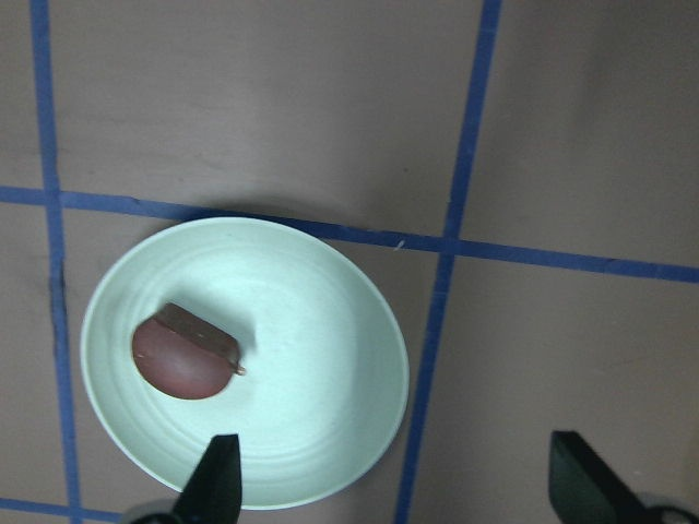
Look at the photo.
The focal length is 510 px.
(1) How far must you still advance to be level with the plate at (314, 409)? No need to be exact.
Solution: ~17 cm
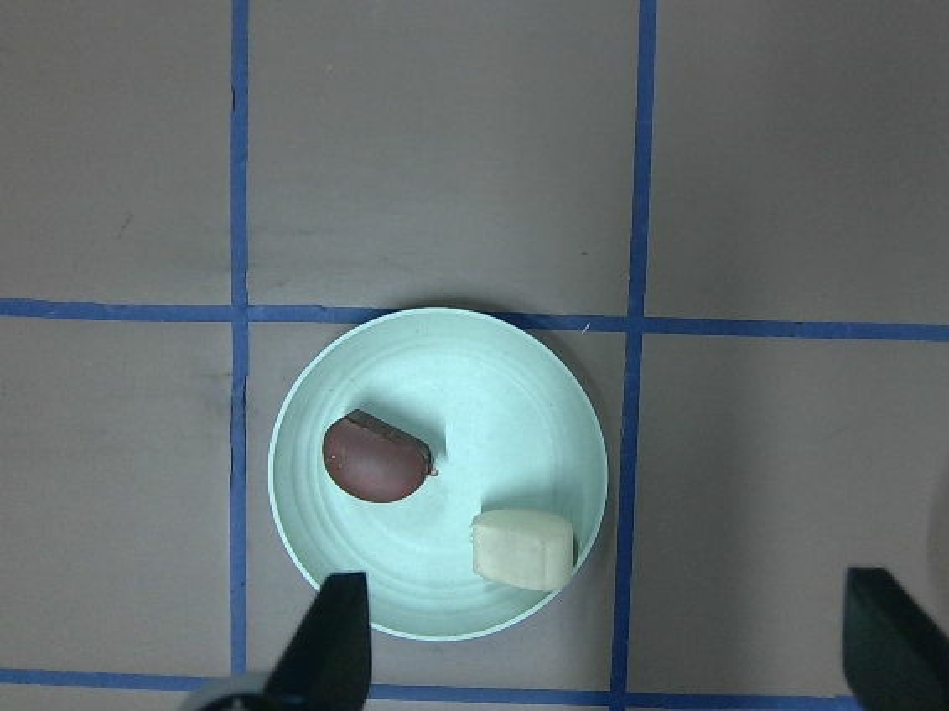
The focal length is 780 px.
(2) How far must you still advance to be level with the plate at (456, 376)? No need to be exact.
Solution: ~32 cm
